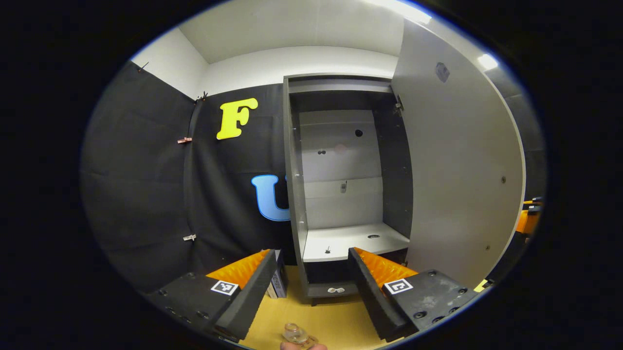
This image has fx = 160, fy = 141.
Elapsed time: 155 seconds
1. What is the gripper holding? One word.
Nothing
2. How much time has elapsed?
155 seconds
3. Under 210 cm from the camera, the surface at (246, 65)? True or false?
true
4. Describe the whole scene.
An open grey cabinet with a pale interior stands in front of the gripper, its door swung out to the right. Black fabric hangs on the left with a yellow letter F and a blue letter beside the cabinet. Two black and orange gripper fingers with printed markers reach in from the bottom, and a small clear object sits near fingertips at the lower edge.
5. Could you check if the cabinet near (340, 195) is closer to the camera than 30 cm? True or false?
false
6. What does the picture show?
A wide-angle view from a gripper facing an open, mostly empty cabinet beside black fabric with colorful letters on it.
